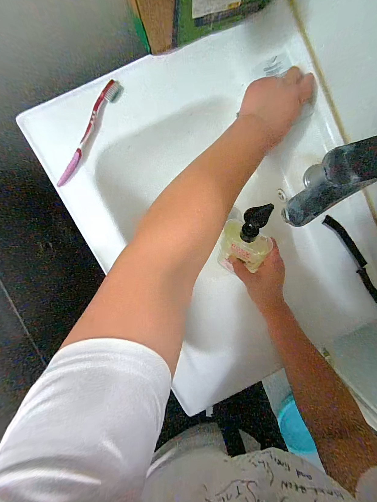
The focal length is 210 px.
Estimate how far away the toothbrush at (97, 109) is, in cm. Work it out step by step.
Edges: (117, 81), (57, 186)
True span parallel to the image plane ≈ 19.3 cm
Span in pixels = √((117 - 57)² + (186 - 81)²) = 121 px
Depth = focal length × true span / span in pixels = 210 × 19.3 / 121 = 33.5 cm
